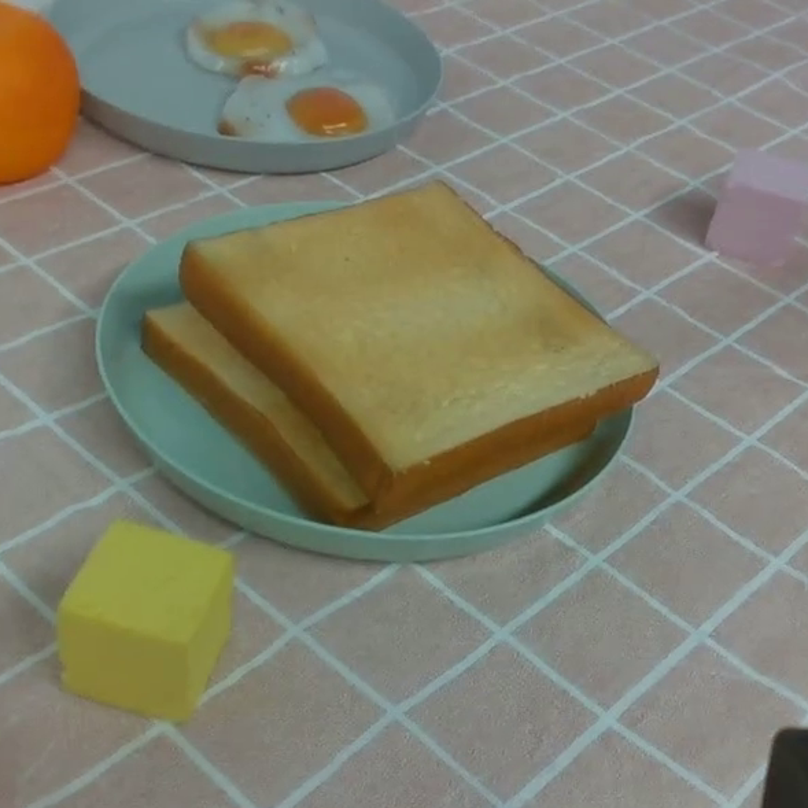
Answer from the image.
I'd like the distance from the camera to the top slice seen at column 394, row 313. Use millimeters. 448 mm
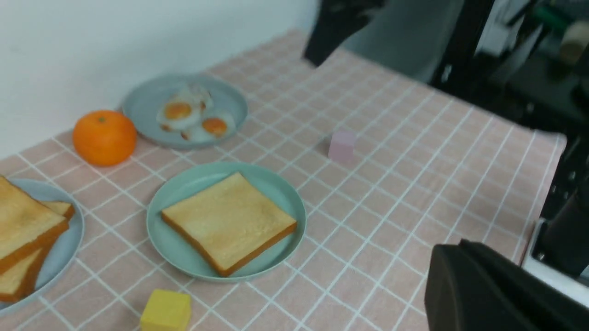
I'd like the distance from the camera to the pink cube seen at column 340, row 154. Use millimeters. 677 mm
